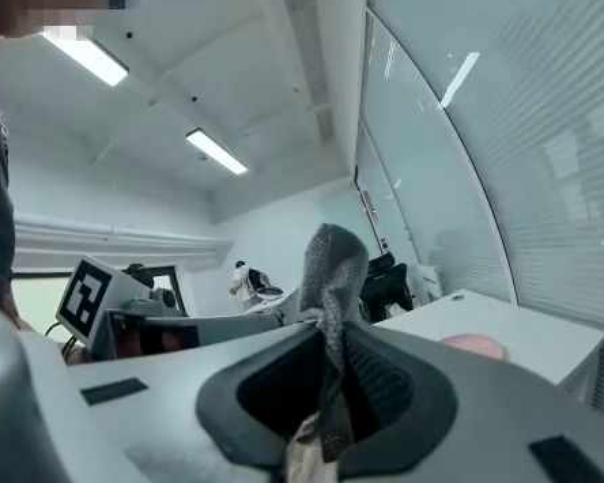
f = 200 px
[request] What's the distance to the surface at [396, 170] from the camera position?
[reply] Looks like 140.6 cm.
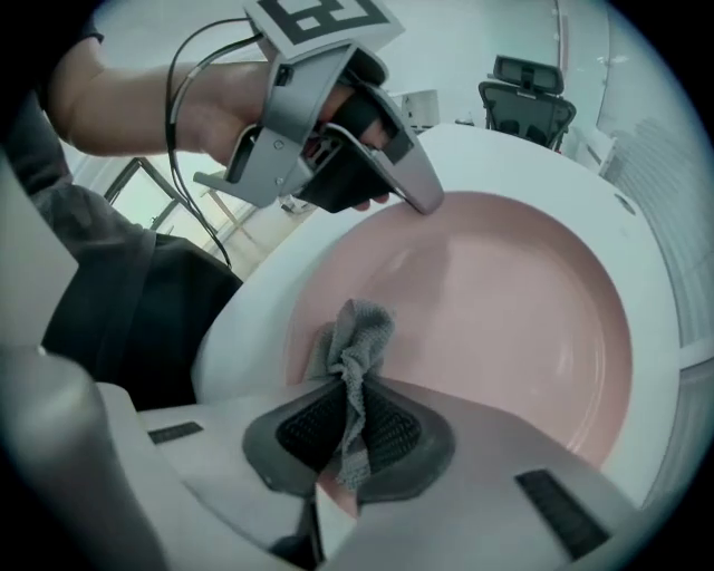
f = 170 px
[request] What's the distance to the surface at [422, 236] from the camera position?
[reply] Looks like 14.4 cm.
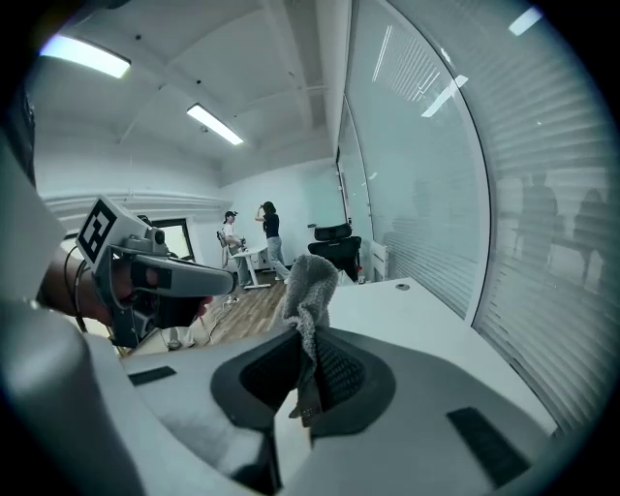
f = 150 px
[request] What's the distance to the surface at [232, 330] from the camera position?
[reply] Looks like 155.6 cm.
